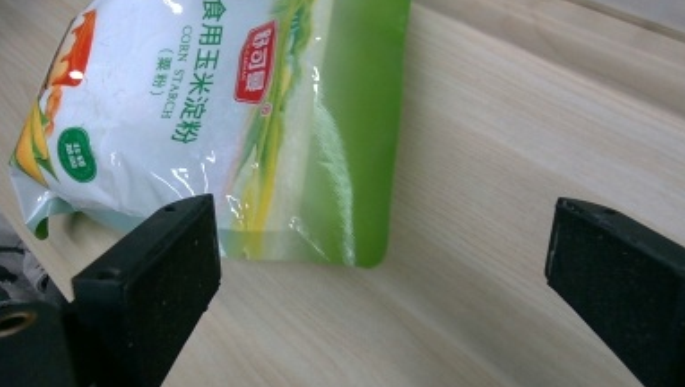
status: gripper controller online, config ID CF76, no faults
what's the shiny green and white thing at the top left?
A bag of corn starch

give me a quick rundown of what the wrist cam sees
A green and white corn starch bag lies on a light wood-grain surface, toward the upper left. Two black gripper fingers come in from the left and right edges, with nothing held between them. The wood to the right of the bag is mostly clear.

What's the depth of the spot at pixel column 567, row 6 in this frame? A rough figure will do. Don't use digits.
eighteen centimetres

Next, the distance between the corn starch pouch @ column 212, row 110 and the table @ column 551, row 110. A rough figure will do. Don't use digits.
fifteen centimetres

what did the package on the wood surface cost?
Can't tell the price from the photo

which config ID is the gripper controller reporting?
CF76

